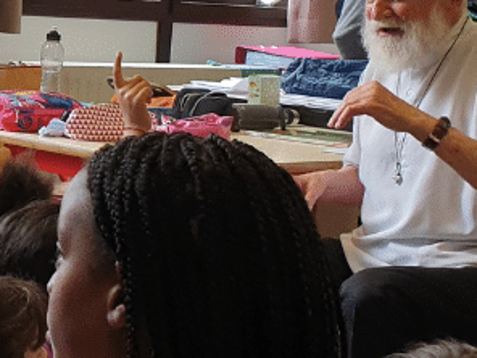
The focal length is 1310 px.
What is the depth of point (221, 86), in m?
3.738
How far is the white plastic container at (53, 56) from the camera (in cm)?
425.0
